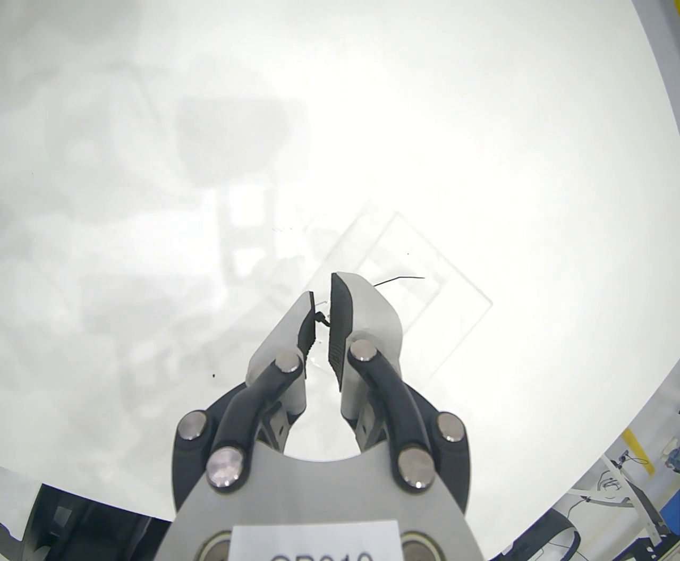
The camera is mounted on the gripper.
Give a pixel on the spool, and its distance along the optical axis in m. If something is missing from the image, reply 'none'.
none
How far does the camera sit from the white table @ [478, 133]? [m] Digits only. If something is missing from the image, reply 'none'.
0.17
